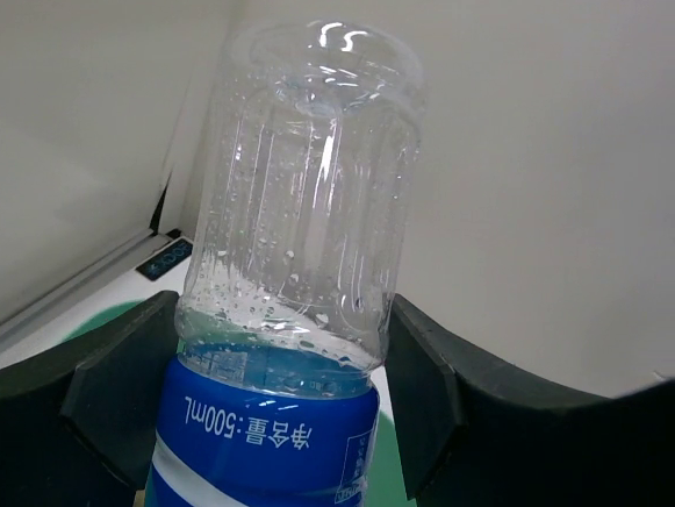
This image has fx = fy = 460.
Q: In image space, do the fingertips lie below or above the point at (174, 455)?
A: above
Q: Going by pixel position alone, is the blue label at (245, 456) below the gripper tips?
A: yes
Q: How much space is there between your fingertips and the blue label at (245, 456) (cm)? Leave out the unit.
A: 5.3
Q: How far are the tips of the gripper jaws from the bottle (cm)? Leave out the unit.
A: 4.9
